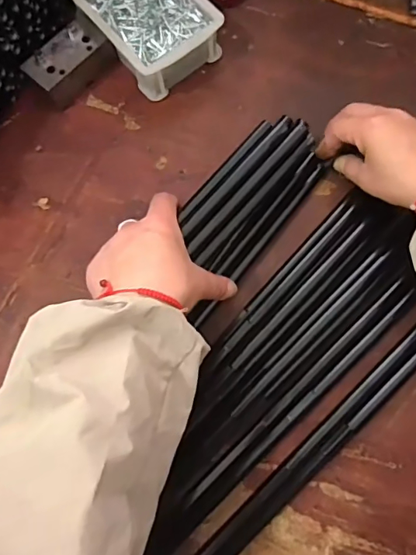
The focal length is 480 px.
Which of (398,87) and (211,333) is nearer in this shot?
(211,333)

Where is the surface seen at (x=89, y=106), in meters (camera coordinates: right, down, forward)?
(-0.117, -0.170, 0.470)

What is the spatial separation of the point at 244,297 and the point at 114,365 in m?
0.17

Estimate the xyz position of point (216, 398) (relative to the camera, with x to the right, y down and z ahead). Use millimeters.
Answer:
(8, 94, 390)

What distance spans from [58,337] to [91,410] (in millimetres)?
44

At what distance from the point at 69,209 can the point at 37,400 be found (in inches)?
8.83

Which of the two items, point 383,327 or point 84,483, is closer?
point 84,483

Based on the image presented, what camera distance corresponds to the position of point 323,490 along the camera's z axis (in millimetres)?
384

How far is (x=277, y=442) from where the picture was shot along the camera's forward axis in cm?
39.6

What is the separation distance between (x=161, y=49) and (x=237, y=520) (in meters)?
0.40

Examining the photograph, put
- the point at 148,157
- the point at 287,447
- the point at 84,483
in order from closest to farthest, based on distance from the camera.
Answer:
the point at 84,483, the point at 287,447, the point at 148,157

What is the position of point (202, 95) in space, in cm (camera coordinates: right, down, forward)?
(-0.5, -18.2, 46.5)

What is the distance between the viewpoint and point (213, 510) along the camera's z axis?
387 millimetres

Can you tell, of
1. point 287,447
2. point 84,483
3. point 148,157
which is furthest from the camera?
point 148,157

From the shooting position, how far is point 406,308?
1.334ft

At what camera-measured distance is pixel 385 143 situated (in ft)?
1.17

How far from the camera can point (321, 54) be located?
47.0cm

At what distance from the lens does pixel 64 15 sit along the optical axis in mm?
477

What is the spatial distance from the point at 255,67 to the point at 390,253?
232 mm

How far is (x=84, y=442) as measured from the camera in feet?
0.81

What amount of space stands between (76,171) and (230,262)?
0.17 meters

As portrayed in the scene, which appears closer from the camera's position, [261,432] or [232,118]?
[261,432]

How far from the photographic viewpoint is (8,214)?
0.45m
